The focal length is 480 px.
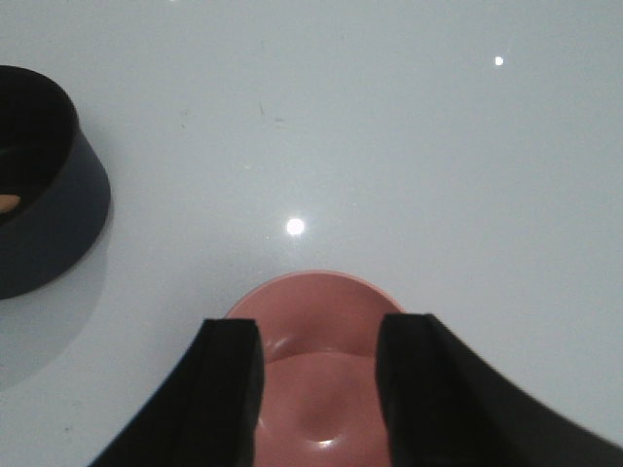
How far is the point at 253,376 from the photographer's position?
9.0 cm

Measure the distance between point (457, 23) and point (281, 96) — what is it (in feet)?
0.736

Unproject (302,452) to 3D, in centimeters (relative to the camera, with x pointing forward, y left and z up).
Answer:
(30.4, 0.4, -14.5)

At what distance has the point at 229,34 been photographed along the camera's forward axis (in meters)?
0.538

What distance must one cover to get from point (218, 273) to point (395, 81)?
0.273 meters

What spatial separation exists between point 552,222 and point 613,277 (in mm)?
61

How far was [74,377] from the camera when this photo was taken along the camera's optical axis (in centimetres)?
33.8

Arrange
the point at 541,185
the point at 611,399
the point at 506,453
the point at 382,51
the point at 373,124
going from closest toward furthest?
1. the point at 506,453
2. the point at 611,399
3. the point at 541,185
4. the point at 373,124
5. the point at 382,51

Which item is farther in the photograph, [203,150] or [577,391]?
[203,150]

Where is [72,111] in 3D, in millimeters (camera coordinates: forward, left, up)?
(347, 169, 80)

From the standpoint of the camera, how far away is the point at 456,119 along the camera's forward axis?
1.535ft

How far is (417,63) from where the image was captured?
510 mm

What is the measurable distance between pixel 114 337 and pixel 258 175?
17.8 centimetres

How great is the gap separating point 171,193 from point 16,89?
14.7cm

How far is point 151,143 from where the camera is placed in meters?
0.453

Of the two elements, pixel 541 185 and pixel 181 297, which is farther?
pixel 541 185

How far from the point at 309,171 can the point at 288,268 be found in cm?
9.9

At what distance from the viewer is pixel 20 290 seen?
36.2 centimetres

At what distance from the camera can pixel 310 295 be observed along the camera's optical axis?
0.326 m

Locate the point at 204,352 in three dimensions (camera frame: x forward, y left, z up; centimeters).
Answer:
(9.3, 2.0, -2.5)

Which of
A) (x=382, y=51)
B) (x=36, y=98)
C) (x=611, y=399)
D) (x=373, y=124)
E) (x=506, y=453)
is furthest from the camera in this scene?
(x=382, y=51)

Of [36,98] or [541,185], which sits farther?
[541,185]

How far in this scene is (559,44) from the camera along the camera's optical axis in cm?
52.4
